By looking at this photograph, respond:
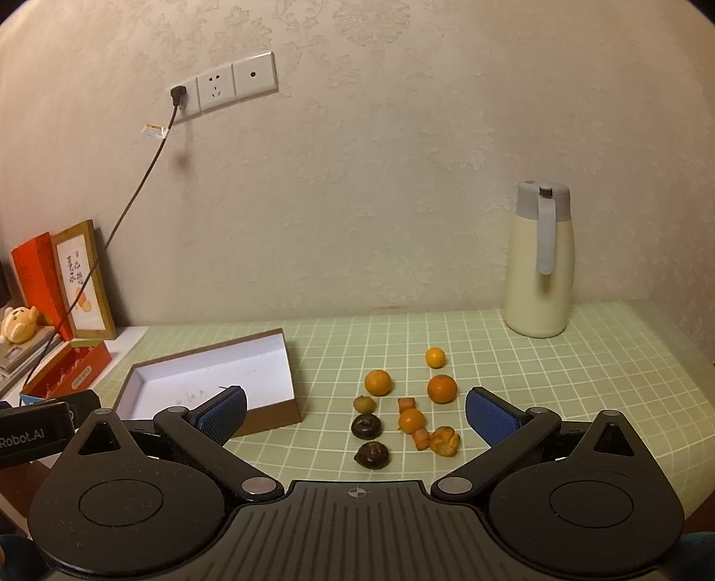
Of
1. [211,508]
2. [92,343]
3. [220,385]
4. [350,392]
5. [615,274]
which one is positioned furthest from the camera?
[92,343]

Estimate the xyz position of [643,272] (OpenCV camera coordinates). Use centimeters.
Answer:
(68.6, -8.6, 57.6)

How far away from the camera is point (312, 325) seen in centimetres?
70.2

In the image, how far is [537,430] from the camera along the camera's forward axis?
2.98 inches

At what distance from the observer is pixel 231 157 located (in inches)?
23.68

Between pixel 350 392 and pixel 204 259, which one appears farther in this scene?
pixel 204 259

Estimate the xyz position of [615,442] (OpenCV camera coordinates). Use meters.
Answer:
(0.070, 0.036, 0.065)

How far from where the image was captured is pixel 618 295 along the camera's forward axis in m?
0.614

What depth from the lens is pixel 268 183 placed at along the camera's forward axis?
621 mm

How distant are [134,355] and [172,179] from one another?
421 mm

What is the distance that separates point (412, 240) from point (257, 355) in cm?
37.5

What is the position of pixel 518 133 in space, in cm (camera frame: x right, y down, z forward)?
(30.3, -32.7, 51.1)

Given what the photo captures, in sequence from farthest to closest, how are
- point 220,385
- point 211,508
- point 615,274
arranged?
point 615,274 → point 220,385 → point 211,508

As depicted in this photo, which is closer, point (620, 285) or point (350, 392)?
point (350, 392)

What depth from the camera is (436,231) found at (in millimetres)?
627

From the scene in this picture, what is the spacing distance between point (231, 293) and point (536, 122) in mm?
753

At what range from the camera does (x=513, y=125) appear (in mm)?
506

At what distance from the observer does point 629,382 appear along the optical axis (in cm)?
39.4

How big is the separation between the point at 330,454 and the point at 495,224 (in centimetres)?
50.9

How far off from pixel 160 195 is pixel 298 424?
0.605 metres

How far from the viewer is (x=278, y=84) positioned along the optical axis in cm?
52.3

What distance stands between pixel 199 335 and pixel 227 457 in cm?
72.7

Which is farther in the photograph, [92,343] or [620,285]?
[92,343]
